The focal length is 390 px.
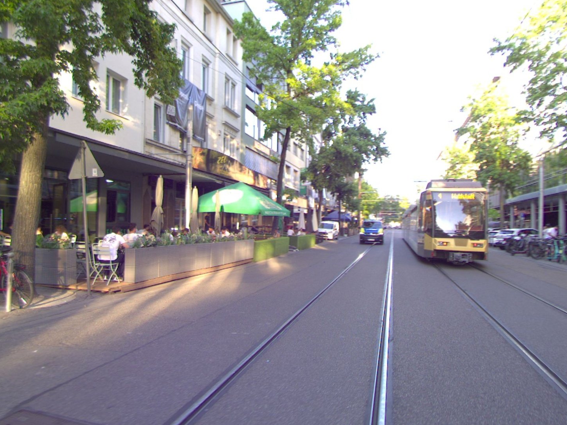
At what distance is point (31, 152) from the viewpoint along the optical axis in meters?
7.08

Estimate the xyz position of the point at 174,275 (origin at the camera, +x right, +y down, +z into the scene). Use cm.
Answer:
(-298, 165, 1047)

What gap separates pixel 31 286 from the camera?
280 inches

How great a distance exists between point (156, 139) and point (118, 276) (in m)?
10.7

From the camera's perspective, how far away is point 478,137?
32773mm

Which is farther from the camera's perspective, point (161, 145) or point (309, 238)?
point (309, 238)

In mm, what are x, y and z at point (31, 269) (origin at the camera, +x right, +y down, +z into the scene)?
(-4861, 1058, 7285)

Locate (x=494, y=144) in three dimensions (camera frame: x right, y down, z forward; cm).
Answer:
(1668, -517, 3133)

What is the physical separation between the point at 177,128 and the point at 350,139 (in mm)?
16588

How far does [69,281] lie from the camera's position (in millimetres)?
8154

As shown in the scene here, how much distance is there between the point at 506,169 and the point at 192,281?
30.0 m

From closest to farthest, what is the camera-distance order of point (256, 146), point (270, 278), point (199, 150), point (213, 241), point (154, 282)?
point (154, 282)
point (270, 278)
point (213, 241)
point (199, 150)
point (256, 146)

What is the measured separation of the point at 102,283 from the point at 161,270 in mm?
1851

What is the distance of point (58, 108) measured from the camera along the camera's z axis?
678 centimetres

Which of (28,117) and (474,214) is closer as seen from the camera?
(28,117)

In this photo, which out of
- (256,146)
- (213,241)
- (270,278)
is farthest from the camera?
(256,146)

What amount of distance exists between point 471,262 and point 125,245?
1346 cm

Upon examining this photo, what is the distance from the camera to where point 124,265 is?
8.66 meters

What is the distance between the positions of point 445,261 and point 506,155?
20.2 metres

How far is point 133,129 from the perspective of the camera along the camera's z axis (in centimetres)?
1661

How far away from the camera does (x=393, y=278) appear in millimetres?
10532

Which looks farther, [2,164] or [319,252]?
[319,252]

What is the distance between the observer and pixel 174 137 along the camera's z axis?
20209mm
